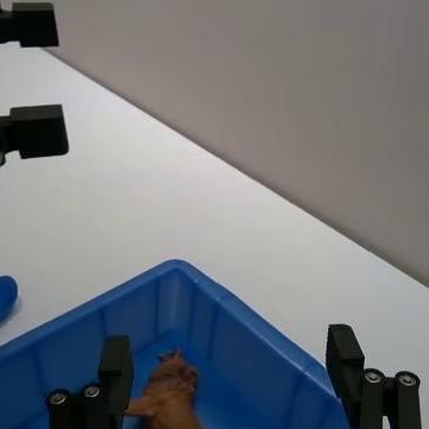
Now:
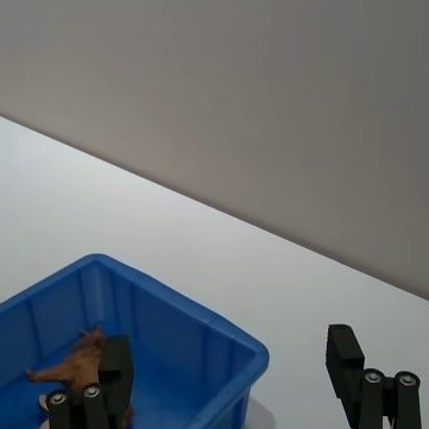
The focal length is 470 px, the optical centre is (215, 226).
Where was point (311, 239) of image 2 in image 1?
[408, 262]
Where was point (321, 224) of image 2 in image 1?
[424, 248]
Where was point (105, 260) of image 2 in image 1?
[187, 269]
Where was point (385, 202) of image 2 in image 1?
out of view
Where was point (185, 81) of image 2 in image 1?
[290, 64]
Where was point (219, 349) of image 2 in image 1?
[311, 403]
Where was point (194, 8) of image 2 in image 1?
out of view
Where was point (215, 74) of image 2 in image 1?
[327, 60]
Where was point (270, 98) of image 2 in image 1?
[390, 97]
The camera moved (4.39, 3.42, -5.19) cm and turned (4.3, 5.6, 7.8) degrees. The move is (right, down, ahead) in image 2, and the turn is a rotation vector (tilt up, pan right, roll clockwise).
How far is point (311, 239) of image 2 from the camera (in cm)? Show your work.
Same point in image 1: (408, 262)
Lens distortion: small
Without the rotation = (408, 262) rotated by (-4.3, -5.6, -7.8) degrees = (363, 273)
Disparity in x = 363 - 311 = 52 px
Pixels from centre = 363 - 215 = 148 px
Depth = (focal length · move right - pixels from centre · move ahead) / disparity = (470 · 4.39 - 148 · (-5.19)) / 52 = (2063.3 - (-768.12)) / 52 = 2831.42 / 52 = 54.5 cm
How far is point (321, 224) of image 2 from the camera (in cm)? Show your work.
Same point in image 1: (424, 248)
Lens distortion: small
Without the rotation = (424, 248) rotated by (-4.3, -5.6, -7.8) degrees = (375, 257)
Disparity in x = 375 - 321 = 54 px
Pixels from centre = 375 - 215 = 160 px
Depth = (focal length · move right - pixels from centre · move ahead) / disparity = (470 · 4.39 - 160 · (-5.19)) / 54 = (2063.3 - (-830.4)) / 54 = 2893.7 / 54 = 53.6 cm
